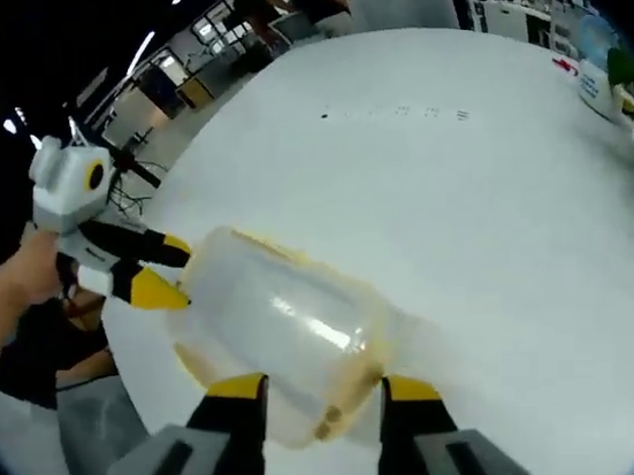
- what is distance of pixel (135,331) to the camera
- 0.328 metres
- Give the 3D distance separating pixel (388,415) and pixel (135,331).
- 0.457 metres
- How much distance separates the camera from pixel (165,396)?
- 0.232 metres
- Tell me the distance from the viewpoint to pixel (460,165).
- 0.214 metres
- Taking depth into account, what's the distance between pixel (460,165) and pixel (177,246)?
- 0.302 metres
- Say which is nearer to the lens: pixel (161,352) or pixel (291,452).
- pixel (291,452)
